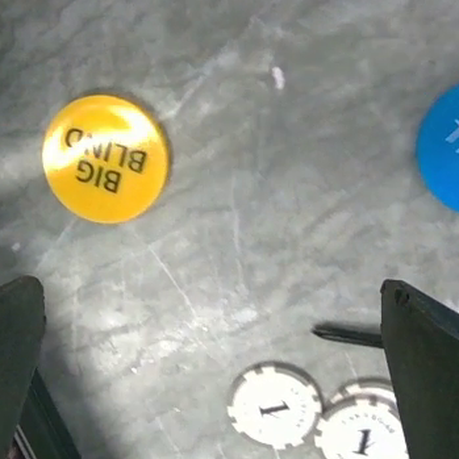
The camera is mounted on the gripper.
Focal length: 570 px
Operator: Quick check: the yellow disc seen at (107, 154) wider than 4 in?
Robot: no
